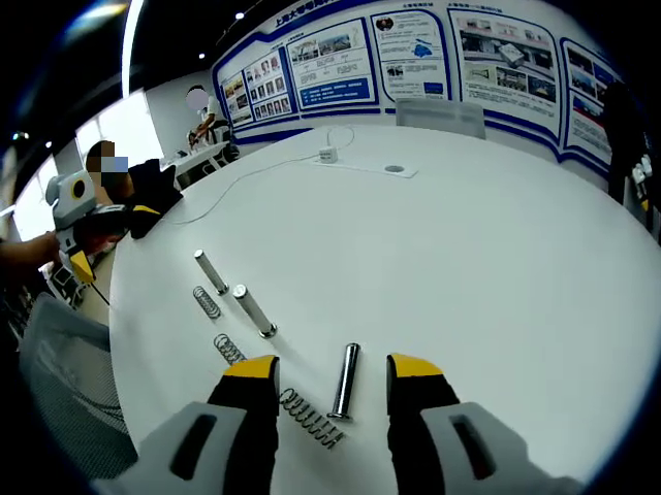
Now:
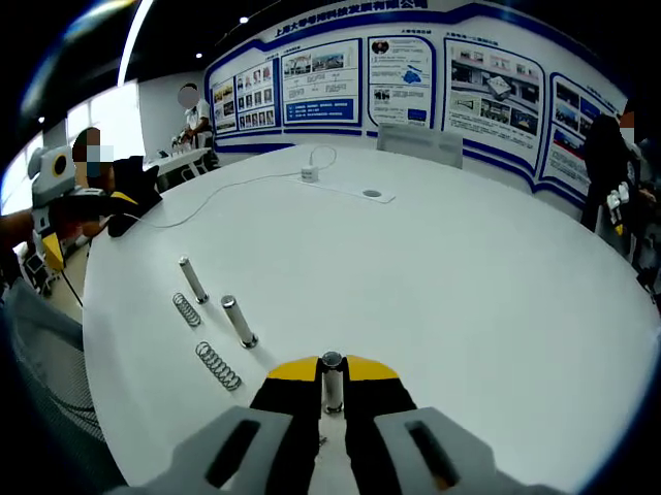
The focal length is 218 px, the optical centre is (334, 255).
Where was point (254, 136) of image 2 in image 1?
[272, 125]
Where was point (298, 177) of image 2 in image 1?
[317, 159]
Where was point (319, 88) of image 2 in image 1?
[330, 70]
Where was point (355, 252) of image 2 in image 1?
[379, 230]
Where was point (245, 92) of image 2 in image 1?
[256, 83]
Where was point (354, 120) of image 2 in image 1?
[371, 98]
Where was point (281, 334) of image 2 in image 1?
[301, 322]
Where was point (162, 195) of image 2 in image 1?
[182, 192]
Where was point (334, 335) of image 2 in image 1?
[356, 321]
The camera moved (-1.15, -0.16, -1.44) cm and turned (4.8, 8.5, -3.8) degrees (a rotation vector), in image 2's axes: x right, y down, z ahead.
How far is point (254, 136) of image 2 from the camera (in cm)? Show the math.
Same point in image 1: (272, 125)
Lens distortion: too large to triangulate
Depth ~ 296.7 cm
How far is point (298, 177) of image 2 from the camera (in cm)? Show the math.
Same point in image 1: (317, 159)
Lens distortion: too large to triangulate
Depth ~ 56.3 cm
